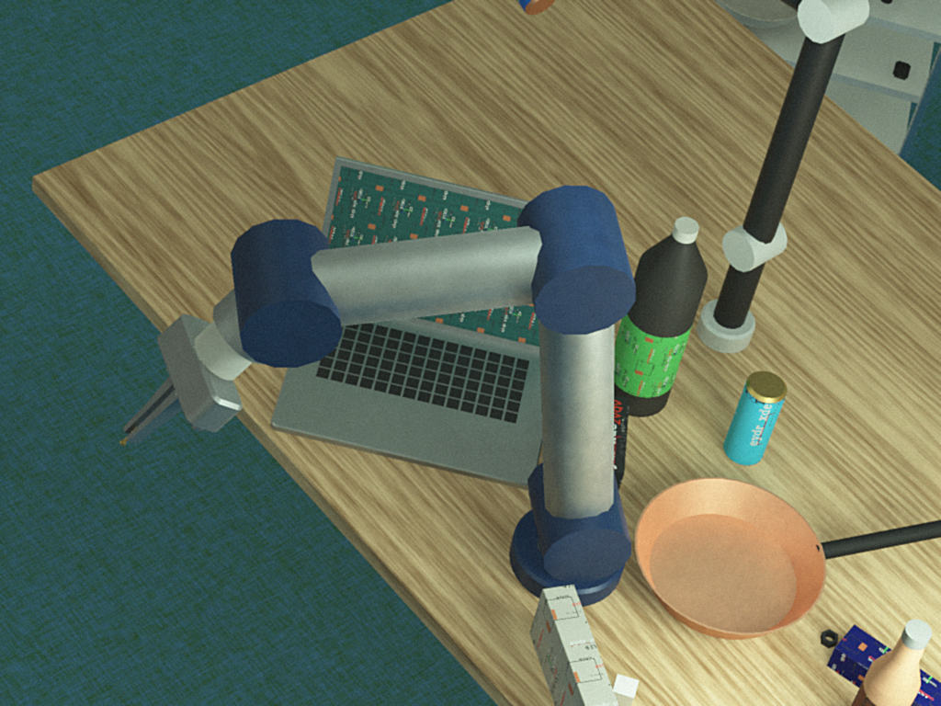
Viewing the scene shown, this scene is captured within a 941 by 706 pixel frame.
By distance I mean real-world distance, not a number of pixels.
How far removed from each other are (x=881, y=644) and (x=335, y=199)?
88.5 centimetres

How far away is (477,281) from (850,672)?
2.444 feet

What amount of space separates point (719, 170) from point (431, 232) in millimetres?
567

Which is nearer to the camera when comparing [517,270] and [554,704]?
[517,270]

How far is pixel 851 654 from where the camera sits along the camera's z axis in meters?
2.794

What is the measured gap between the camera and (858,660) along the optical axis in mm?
2790

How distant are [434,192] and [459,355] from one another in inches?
8.68

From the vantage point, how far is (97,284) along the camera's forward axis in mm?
4068

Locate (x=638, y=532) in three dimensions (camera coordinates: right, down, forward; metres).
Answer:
(0.205, 0.220, 2.864)

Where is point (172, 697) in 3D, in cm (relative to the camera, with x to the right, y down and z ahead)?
(-45.0, 51.9, 353.4)

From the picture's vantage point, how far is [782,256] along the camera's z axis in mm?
3290

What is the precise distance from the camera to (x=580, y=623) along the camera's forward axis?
269.9 cm

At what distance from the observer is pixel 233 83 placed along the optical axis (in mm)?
4464

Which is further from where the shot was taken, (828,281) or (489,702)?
(489,702)

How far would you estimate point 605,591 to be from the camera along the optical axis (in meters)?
2.823

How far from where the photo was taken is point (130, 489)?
378.3cm

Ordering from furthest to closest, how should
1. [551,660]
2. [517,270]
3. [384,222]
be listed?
[384,222] → [551,660] → [517,270]

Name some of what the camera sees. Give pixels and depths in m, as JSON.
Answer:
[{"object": "can", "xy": [754, 417], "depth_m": 2.946}, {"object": "cube", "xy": [625, 689], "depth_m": 2.728}]
